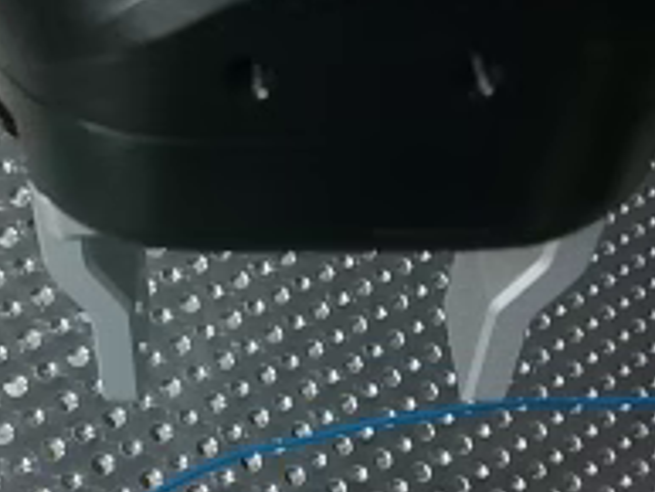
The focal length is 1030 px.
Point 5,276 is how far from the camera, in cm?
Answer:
39.7 cm
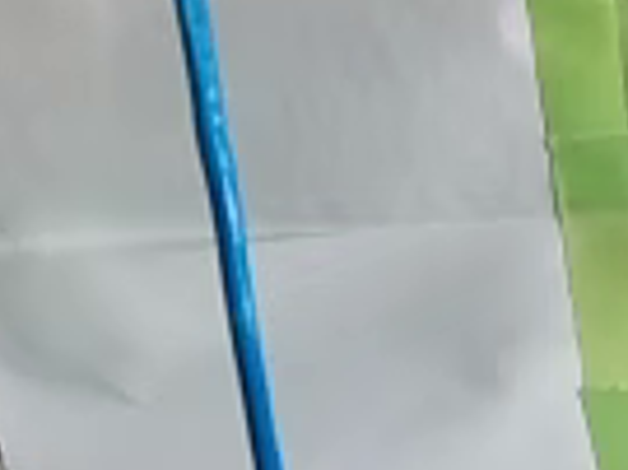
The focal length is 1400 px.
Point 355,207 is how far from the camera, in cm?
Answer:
43.9 cm
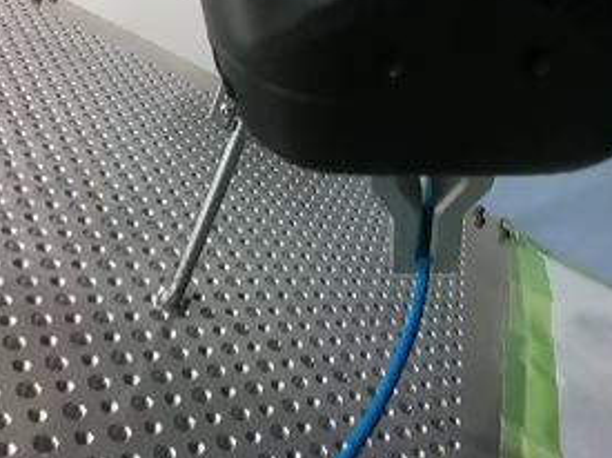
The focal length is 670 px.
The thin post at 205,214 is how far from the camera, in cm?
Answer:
34.7 cm
